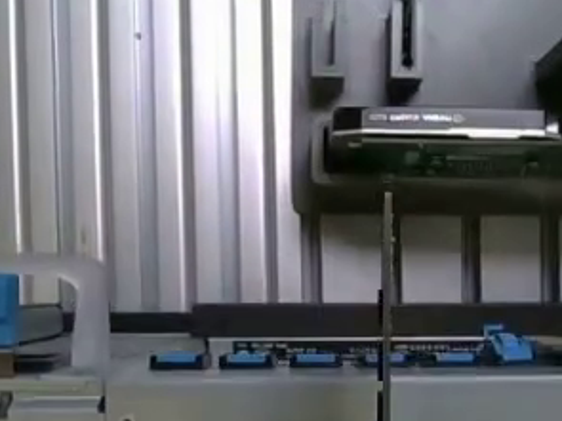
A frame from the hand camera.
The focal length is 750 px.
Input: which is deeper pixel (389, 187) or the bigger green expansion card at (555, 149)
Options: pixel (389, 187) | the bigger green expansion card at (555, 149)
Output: pixel (389, 187)
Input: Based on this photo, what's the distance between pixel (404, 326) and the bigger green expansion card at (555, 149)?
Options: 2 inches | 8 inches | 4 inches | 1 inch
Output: 4 inches
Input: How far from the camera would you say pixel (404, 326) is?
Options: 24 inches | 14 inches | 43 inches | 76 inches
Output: 14 inches
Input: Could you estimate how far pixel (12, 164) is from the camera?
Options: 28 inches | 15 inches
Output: 15 inches
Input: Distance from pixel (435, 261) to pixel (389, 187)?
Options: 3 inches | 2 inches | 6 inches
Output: 2 inches
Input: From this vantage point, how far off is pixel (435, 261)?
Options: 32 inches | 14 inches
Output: 14 inches
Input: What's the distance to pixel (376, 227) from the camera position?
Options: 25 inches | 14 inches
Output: 14 inches
